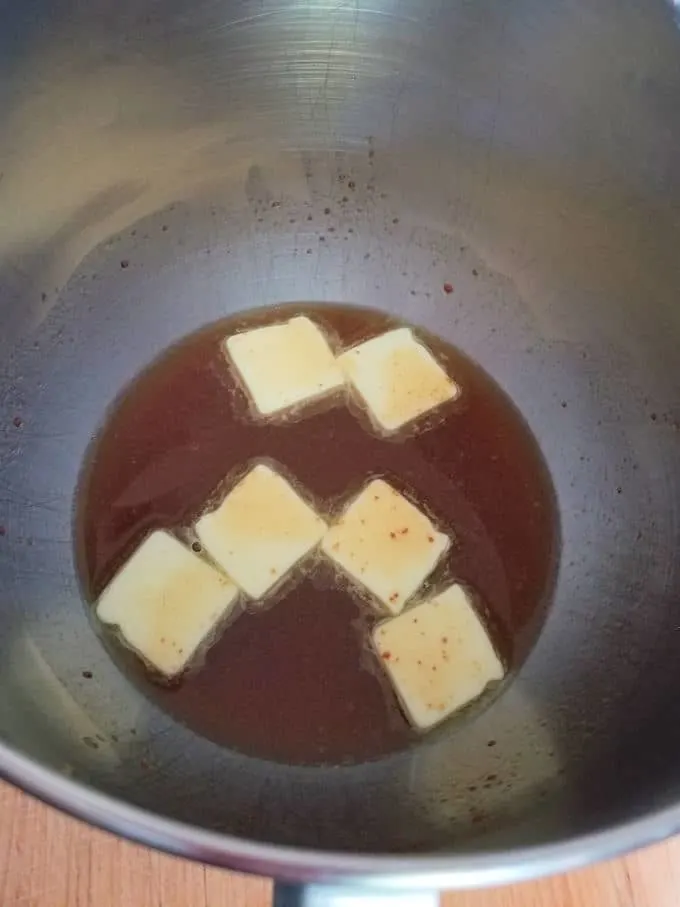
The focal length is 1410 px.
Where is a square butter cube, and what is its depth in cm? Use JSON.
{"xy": [437, 656], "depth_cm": 35.6}
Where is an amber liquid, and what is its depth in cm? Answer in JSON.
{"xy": [332, 457], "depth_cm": 38.5}
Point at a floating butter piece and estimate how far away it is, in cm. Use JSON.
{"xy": [166, 602], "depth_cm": 35.8}
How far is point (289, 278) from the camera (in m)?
0.41
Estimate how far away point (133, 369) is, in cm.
38.7
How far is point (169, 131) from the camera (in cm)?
36.9
